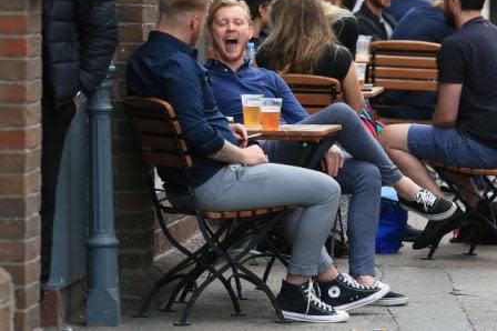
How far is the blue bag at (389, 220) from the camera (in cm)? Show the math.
Edges: (392, 189), (383, 254)
Actual size ≈ 34.9 cm
Apparent size = sqrt((392 - 383)^2 + (254 - 189)^2) = 66 px
Focal length ≈ 3180 px
Depth = focal length * actual size / apparent size = 3180 * 34.9 / 66 = 1681.5 cm
